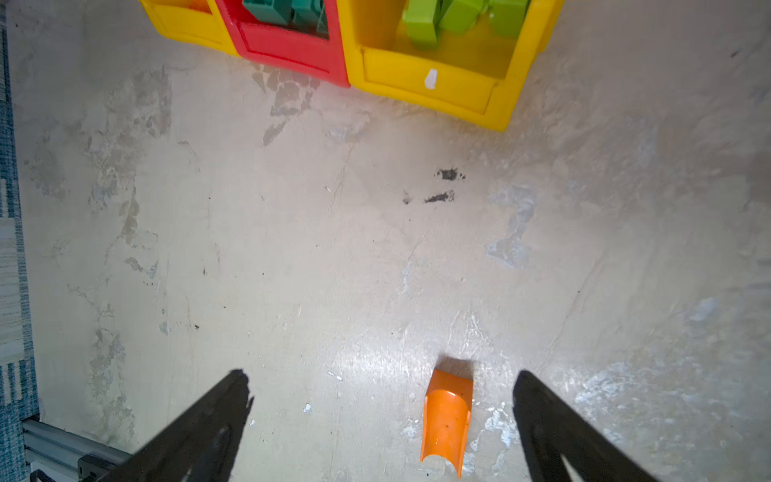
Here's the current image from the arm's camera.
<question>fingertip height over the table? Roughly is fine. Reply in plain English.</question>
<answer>I'd estimate 0.14 m.</answer>
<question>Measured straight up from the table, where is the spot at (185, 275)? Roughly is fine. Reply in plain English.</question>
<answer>It's 0.00 m up.</answer>
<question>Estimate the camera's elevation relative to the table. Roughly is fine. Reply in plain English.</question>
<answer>It's 0.22 m up.</answer>
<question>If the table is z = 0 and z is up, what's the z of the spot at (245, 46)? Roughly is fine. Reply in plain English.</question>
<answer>It's 0.04 m up.</answer>
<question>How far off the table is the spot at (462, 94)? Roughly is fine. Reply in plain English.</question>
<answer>It's 0.04 m up.</answer>
